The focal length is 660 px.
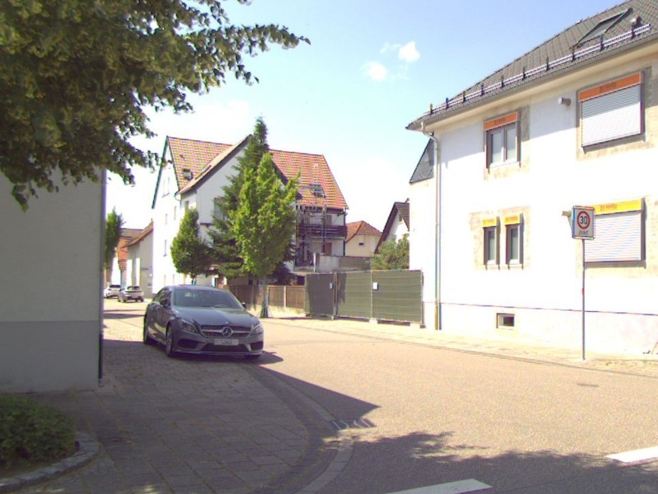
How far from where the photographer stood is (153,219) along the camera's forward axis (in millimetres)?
63668

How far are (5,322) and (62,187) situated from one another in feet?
5.86

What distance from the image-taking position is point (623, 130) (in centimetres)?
1538

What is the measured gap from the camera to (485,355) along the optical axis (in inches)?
531

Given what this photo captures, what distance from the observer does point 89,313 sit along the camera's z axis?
29.5 feet

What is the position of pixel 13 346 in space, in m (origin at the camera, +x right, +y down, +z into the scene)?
(-3.94, 1.21, 8.60)

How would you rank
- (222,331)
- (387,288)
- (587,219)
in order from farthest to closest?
(387,288) → (587,219) → (222,331)

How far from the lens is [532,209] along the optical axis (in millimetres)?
18138

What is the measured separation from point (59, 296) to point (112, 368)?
1901mm

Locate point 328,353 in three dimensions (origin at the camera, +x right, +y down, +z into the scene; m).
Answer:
(0.01, 2.10, 13.52)

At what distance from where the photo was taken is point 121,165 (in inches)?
253

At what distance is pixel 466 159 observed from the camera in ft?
68.4

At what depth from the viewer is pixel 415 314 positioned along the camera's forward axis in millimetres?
23161

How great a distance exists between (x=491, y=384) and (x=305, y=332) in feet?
30.3

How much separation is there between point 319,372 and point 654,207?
29.0ft

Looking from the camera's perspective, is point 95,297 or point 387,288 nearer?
point 95,297

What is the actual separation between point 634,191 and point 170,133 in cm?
5053

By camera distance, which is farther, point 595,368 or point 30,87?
point 595,368

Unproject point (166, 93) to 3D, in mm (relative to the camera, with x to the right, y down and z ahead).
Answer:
(-1473, -1343, 6227)

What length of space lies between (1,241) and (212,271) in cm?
3871

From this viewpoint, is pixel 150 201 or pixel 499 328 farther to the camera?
pixel 150 201

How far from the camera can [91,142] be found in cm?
613

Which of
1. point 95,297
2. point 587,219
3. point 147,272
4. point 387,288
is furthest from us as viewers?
point 147,272
